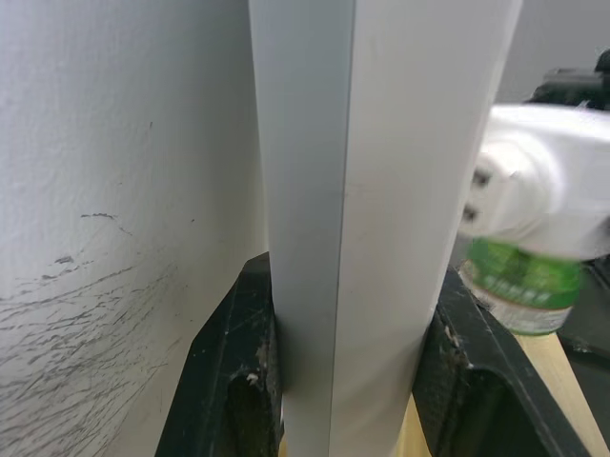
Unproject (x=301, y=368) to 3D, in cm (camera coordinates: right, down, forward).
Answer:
(-0.1, 2.7, 7.1)

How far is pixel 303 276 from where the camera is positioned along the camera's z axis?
6.0cm

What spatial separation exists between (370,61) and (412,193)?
0.019m

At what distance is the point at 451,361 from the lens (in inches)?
2.36

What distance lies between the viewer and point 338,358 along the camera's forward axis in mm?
66

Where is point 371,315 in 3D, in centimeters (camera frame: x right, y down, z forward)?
(1.1, 1.4, 6.1)

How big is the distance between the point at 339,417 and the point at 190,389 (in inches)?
1.34

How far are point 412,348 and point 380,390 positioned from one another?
12mm

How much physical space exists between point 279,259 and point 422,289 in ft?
0.078

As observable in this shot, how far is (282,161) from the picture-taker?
55 millimetres

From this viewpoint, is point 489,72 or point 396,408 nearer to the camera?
point 489,72

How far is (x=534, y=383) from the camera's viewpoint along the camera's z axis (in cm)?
5.6

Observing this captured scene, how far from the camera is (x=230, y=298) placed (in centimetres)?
7.2

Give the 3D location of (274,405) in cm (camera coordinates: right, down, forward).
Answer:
(-0.6, 3.0, 6.4)

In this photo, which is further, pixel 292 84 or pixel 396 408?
pixel 396 408

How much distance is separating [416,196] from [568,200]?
6.4cm

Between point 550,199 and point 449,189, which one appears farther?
point 550,199

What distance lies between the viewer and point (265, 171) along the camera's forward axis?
0.056 m

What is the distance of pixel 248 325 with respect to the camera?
0.065 meters

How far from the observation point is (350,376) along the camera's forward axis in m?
0.069

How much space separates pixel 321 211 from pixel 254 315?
0.024 m
